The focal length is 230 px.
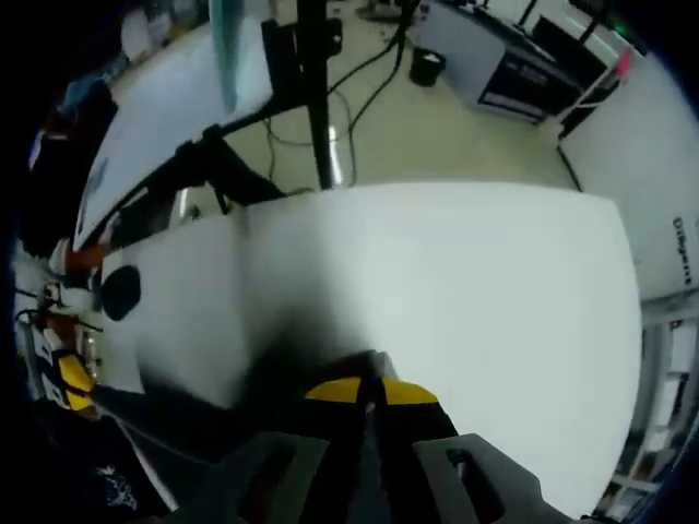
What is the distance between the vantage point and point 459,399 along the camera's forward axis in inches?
8.44

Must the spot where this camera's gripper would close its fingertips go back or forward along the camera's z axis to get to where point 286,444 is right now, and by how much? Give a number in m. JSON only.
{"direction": "back", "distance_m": 0.075}

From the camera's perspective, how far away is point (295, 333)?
0.215m

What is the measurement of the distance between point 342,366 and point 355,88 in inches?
71.55

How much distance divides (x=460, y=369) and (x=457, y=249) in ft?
0.441

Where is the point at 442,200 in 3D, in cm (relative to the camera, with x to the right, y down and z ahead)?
(9.7, -8.9, 26.2)

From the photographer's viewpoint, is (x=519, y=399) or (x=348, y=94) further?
(x=348, y=94)

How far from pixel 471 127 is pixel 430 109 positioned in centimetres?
32.5

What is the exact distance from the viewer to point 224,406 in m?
0.188

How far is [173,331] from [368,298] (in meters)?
0.235

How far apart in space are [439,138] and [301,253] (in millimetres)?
1459

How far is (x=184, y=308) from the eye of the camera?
0.207 m

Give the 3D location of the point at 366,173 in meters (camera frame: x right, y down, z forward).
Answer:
(0.017, -0.541, 1.172)

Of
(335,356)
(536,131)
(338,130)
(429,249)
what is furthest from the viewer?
(536,131)

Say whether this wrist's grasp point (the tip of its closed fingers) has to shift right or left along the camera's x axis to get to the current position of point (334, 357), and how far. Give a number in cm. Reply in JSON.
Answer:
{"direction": "left", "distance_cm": 3.9}

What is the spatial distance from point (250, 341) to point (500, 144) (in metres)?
1.917

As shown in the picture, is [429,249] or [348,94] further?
[348,94]

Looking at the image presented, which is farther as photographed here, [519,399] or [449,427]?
[519,399]

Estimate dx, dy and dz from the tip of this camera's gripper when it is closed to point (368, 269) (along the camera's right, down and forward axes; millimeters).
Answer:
(-6, -60, 108)

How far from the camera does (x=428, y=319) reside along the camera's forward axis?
9.06 inches

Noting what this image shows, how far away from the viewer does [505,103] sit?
1223mm

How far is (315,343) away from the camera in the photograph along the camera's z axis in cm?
21.5

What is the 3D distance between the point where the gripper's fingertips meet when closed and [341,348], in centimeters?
9.5

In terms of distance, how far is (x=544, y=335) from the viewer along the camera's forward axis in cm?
23.9

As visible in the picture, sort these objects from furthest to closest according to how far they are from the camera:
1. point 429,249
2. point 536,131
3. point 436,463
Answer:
1. point 536,131
2. point 429,249
3. point 436,463

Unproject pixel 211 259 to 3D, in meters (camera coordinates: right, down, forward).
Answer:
(-0.172, -0.016, 0.223)

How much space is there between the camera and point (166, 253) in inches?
8.55
